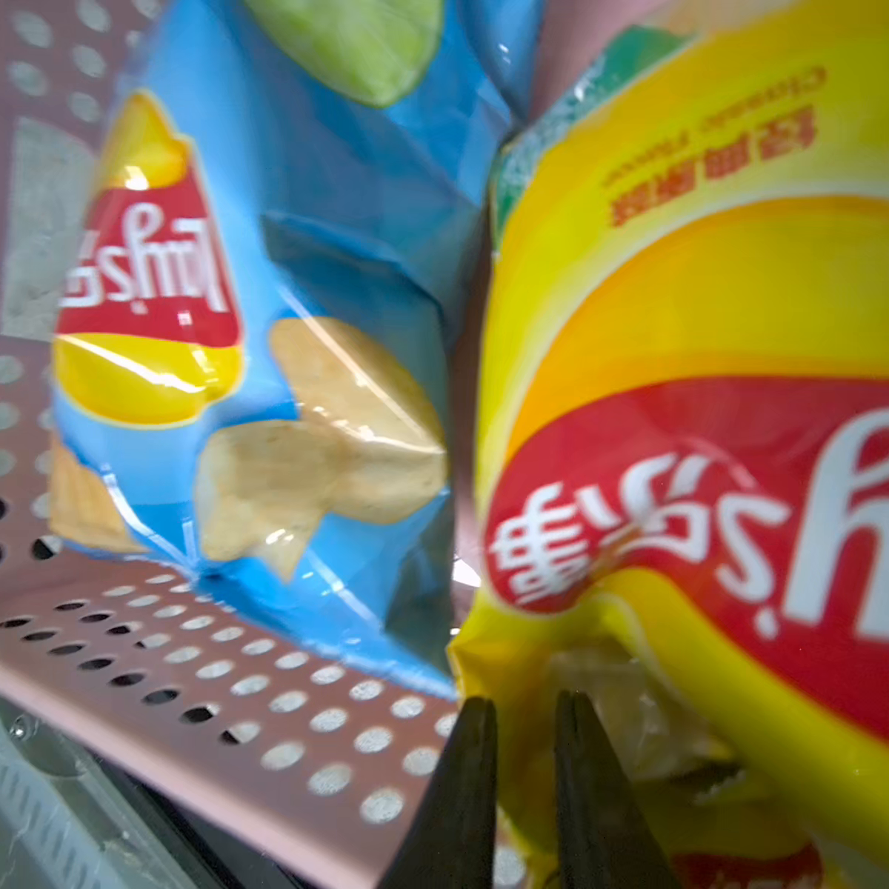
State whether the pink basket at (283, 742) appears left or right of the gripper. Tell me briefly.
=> I'd say left.
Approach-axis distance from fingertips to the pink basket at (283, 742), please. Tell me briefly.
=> 3 centimetres in the pointing direction.
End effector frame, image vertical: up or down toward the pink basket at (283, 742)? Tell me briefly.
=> I'd say down.
